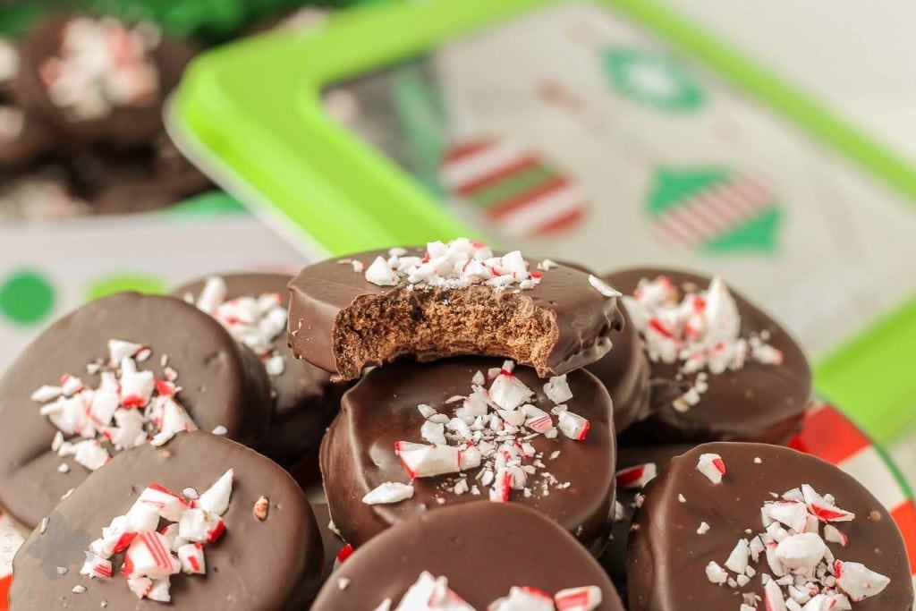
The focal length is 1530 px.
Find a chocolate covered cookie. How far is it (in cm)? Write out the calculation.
Position in the image: (449, 309)
Endpoints: (290, 307), (619, 312)
Size in pixels = √((619 − 290)² + (312 − 307)²) = 329 px
Actual size ≈ 5.0 cm
Distance = focal length × actual size / size in pixels = 1530 × 5.0 / 329 = 23.3 cm
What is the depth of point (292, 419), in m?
0.26
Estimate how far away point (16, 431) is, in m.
0.24
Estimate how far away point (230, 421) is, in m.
0.24
